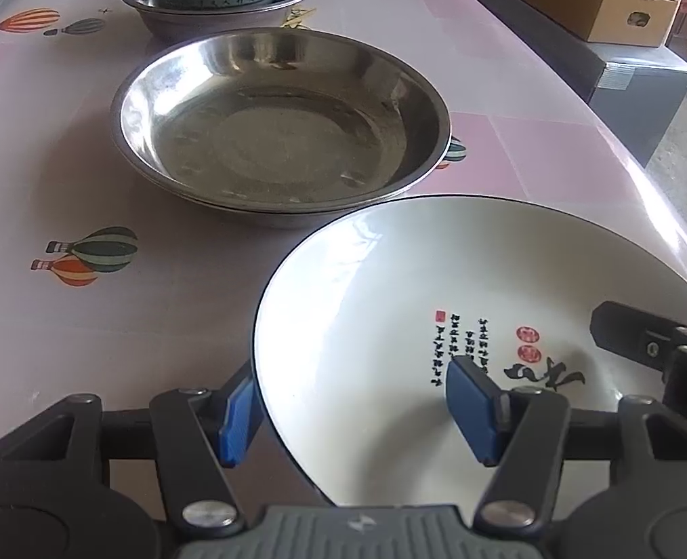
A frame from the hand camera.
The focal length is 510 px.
1. what is distance of the spot at (124, 45) to the camera
approximately 15 inches
2. what is distance of the spot at (403, 538) to the camera
approximately 2 inches
3. what is distance of the spot at (314, 40) to the camera
approximately 13 inches
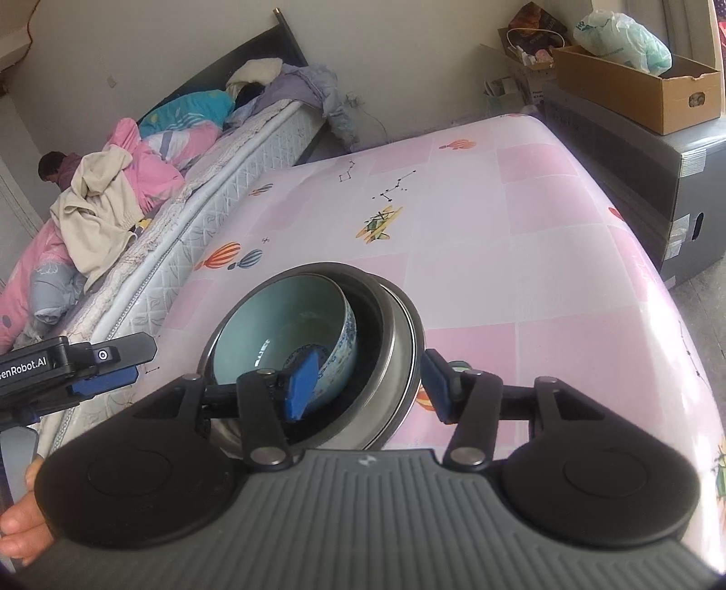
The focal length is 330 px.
4. what is distance of the spot at (353, 260) to the camera
approximately 15 inches
5. what is distance of the spot at (512, 405) to the camera
approximately 3 inches
6. what is distance of the spot at (136, 38) to the camera
approximately 57 inches
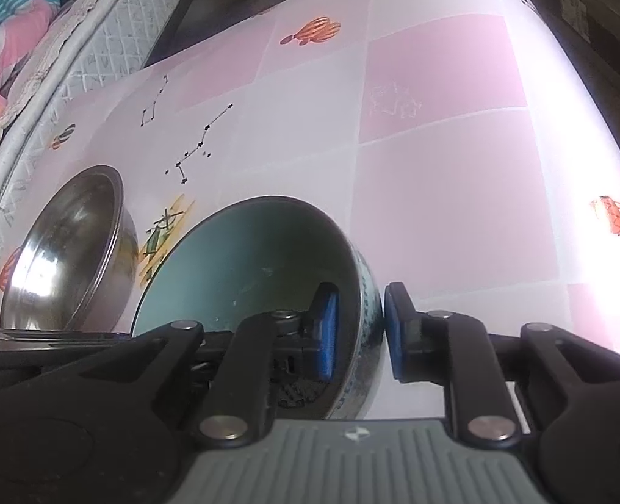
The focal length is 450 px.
7. what is distance of the spot at (219, 165) to the camera
approximately 13 inches
8. what is distance of the spot at (389, 273) to the camera
approximately 9 inches
9. what is distance of the spot at (400, 121) to the camera
approximately 10 inches
